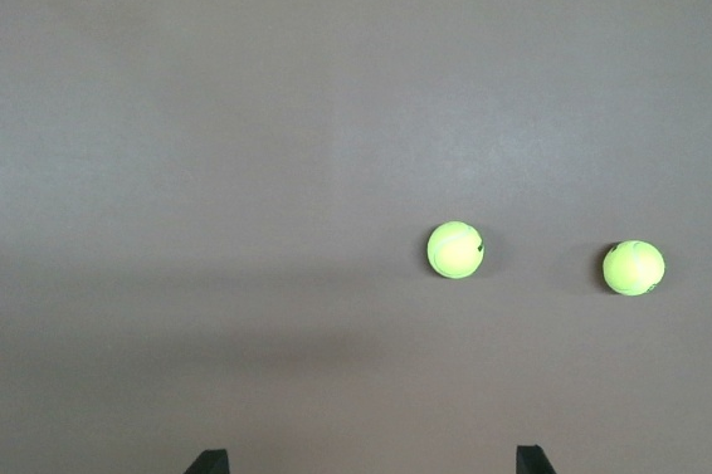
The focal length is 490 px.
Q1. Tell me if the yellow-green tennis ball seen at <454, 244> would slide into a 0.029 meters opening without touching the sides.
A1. Nope

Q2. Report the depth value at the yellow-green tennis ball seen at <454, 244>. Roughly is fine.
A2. Roughly 56 centimeters

